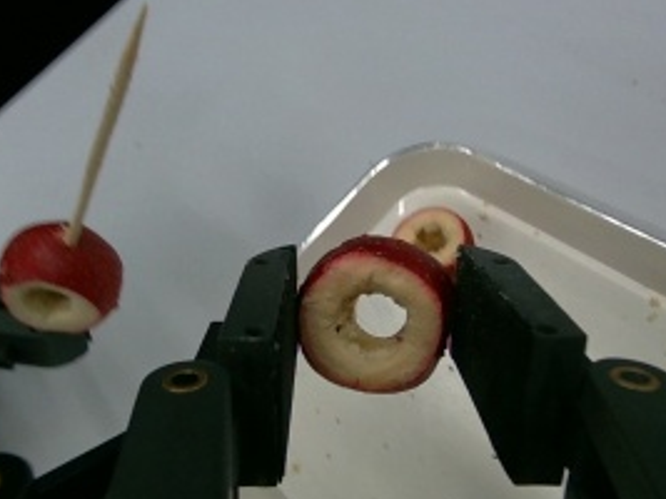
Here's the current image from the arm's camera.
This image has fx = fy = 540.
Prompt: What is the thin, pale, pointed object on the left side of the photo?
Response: A wooden toothpick or skewer

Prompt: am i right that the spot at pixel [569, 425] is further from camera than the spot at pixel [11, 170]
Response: no

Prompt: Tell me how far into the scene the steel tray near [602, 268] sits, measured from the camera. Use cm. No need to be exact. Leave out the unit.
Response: 18

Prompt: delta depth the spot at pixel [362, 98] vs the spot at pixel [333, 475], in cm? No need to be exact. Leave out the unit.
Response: 9

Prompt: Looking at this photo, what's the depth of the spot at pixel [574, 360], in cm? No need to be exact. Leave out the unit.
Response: 7

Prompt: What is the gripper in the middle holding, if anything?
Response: A red-skinned fruit piece with a hole through it

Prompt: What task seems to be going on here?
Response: Handling cored red fruit pieces

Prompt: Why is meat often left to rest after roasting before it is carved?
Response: Resting helps the meat keep more of its juices when it is cut.

